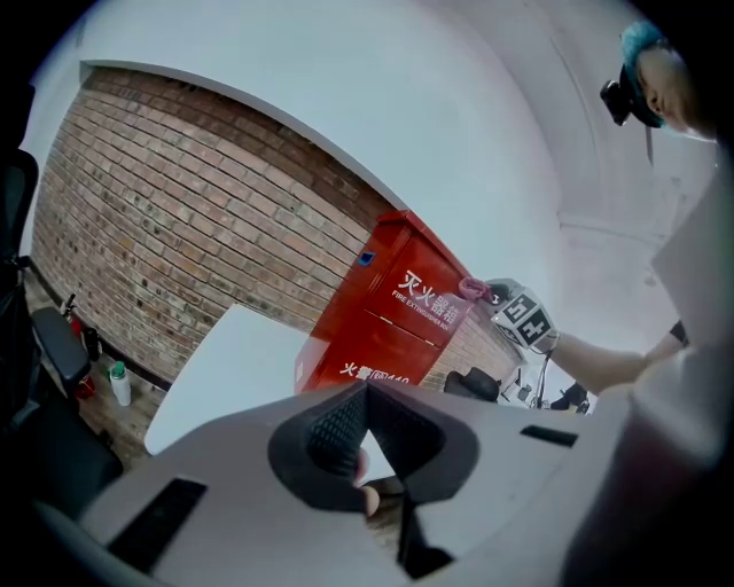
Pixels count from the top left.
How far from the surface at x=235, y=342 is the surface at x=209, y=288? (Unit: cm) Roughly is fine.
About 32 cm apart.
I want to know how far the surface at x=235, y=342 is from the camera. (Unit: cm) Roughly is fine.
I'd say 45 cm.
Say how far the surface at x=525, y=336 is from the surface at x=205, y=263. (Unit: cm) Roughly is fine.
Straight line: 97 cm.
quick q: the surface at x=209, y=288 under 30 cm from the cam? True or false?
false
